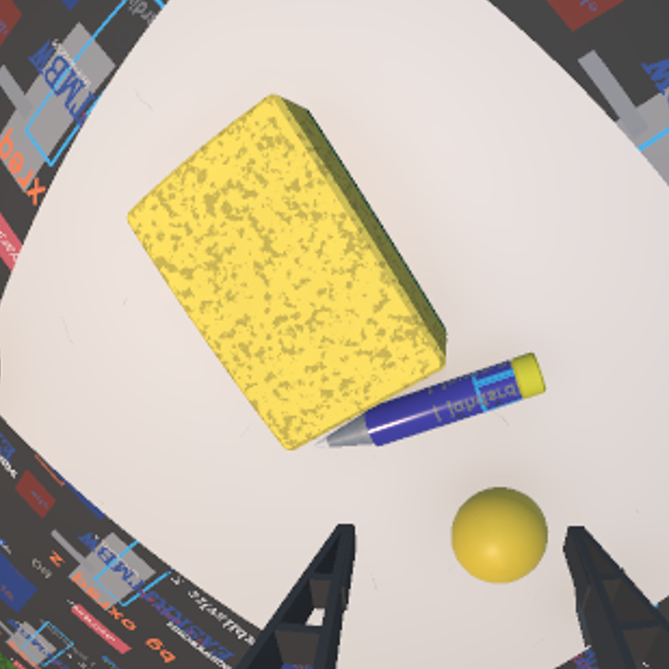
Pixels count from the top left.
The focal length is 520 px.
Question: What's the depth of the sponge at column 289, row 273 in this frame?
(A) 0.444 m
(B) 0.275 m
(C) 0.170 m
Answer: C

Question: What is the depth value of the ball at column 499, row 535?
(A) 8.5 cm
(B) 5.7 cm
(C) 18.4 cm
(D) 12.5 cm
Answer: C

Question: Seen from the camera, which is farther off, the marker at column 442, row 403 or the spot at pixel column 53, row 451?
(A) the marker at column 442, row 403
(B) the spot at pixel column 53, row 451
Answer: B

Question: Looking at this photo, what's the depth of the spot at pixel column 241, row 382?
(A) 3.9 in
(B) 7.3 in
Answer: B

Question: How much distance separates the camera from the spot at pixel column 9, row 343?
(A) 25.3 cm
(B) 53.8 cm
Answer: A

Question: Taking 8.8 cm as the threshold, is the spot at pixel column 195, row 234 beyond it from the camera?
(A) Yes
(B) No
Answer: A

